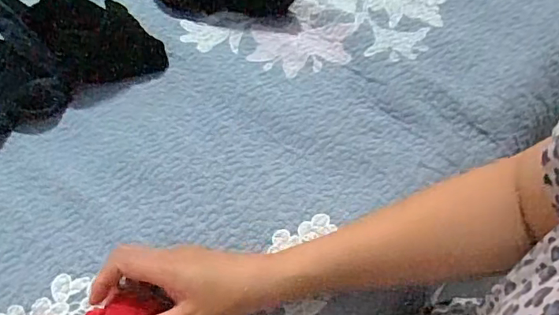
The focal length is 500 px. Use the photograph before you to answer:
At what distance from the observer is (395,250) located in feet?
1.204

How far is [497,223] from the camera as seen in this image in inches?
14.20

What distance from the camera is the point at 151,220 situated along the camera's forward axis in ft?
1.365

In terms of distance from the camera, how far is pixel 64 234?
400mm

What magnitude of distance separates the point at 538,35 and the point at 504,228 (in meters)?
0.269

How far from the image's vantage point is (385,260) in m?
0.366

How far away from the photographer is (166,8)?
56.1cm

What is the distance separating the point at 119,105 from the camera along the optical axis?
0.483m

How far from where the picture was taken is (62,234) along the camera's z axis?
400 mm

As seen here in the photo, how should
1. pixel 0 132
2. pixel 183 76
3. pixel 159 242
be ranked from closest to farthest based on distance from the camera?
pixel 159 242, pixel 0 132, pixel 183 76

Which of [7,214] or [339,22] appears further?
[339,22]

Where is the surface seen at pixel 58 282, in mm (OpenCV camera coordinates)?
(-177, 99, 375)

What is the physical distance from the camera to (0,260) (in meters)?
0.382

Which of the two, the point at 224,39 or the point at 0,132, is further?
the point at 224,39

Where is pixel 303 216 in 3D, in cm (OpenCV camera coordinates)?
(1.9, 5.1, 42.6)

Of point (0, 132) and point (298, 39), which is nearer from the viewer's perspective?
point (0, 132)

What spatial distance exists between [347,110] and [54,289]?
1.005ft

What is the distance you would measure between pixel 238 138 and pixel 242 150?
14 millimetres

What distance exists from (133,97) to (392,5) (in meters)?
0.297

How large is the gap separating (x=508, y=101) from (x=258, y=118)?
0.773 ft

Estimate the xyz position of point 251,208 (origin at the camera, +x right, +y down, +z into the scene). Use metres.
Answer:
(-0.026, 0.044, 0.429)

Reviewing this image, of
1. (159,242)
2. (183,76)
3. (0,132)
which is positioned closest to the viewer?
(159,242)

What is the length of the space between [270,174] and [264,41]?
6.59 inches
